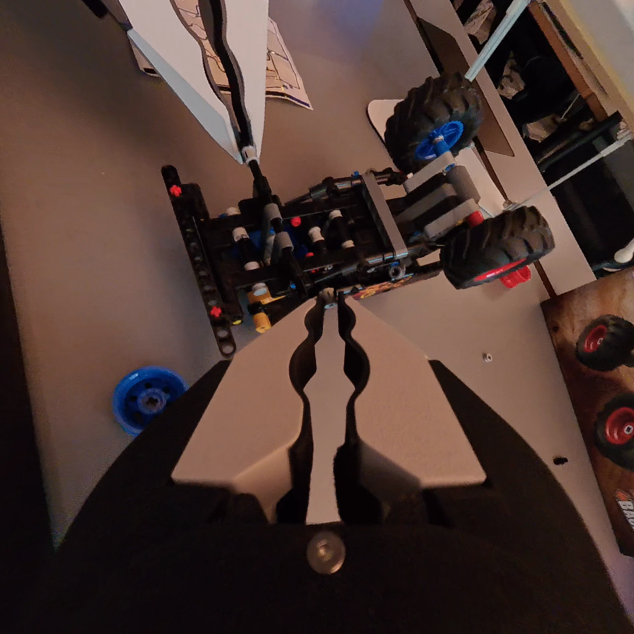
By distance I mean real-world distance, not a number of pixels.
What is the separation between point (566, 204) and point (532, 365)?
4.080 feet

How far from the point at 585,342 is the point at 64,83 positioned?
0.486 metres

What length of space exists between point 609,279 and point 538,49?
1.754m

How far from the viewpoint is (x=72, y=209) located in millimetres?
180

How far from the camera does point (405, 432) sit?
0.071 m

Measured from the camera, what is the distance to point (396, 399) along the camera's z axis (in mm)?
80

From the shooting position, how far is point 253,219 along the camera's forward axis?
0.569ft

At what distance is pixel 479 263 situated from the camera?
0.539 ft

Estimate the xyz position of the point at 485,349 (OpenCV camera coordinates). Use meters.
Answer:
(0.162, 0.033, 0.300)

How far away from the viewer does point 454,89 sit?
0.574ft

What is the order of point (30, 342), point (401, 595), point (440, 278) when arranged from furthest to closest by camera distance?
1. point (440, 278)
2. point (30, 342)
3. point (401, 595)

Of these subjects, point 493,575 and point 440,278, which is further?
point 440,278

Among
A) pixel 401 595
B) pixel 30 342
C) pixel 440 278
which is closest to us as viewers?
pixel 401 595

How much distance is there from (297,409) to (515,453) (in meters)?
0.049

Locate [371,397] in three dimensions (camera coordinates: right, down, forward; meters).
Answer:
(0.014, 0.021, 0.081)

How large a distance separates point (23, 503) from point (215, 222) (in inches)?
5.49

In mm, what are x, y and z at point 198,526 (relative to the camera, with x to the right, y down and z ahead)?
(-20, 37, 55)

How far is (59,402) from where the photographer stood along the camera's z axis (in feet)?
0.482

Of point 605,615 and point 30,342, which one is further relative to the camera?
point 30,342

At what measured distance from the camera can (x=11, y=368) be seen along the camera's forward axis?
0.452 ft

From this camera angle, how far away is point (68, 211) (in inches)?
7.07

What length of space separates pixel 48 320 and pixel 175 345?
55 millimetres
